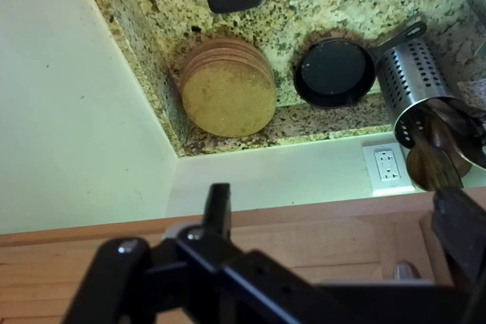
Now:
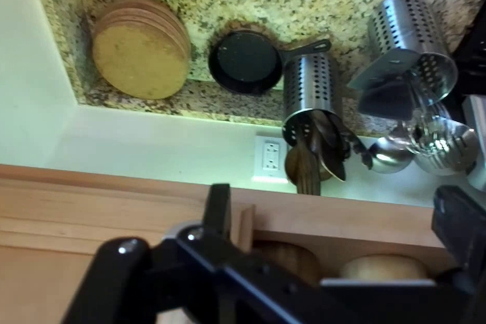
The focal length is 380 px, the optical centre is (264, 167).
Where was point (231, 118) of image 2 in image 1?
[330, 135]
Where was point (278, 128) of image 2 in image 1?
[386, 133]
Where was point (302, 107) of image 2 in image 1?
[412, 101]
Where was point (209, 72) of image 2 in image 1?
[297, 93]
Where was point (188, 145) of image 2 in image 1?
[293, 172]
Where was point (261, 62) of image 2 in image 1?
[350, 68]
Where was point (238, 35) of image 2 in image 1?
[319, 47]
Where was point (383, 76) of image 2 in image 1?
out of view
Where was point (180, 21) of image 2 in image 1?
[259, 49]
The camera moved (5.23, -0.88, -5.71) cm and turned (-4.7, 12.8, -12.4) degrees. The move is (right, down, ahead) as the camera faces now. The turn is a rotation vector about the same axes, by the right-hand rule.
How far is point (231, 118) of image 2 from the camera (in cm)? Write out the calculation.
Same point in image 1: (330, 135)
Lens distortion: small
With the camera's turn undone = (330, 135) rotated by (4.7, -12.8, 12.4) degrees = (254, 110)
Shift in x = 254 - 231 = 23 px
Pixels from centre = 254 - 264 = -10 px
Depth = (focal length * move right - pixels from centre * move ahead) / shift = (380 * 5.23 - (-10) * (-5.71)) / 23 = (1987.4 - 57.1) / 23 = 1930.3 / 23 = 83.9 cm
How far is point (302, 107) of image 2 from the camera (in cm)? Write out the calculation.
Same point in image 1: (412, 101)
Lens distortion: small
With the camera's turn undone = (412, 101) rotated by (4.7, -12.8, 12.4) degrees = (336, 97)
Shift in x = 336 - 302 = 34 px
Pixels from centre = 336 - 264 = 72 px
Depth = (focal length * move right - pixels from centre * move ahead) / shift = (380 * 5.23 - 72 * (-5.71)) / 34 = (1987.4 - (-411.12)) / 34 = 2398.52 / 34 = 70.5 cm
